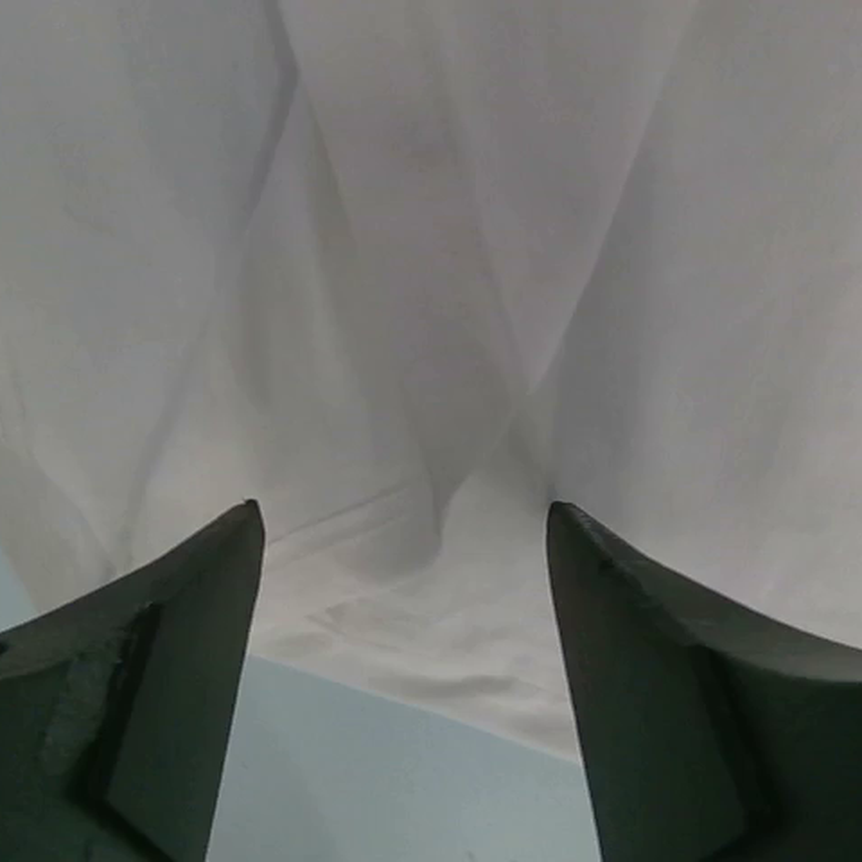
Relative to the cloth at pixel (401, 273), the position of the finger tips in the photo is lower.
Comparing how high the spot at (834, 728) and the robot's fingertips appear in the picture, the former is lower.
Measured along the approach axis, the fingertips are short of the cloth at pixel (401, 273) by 30mm.
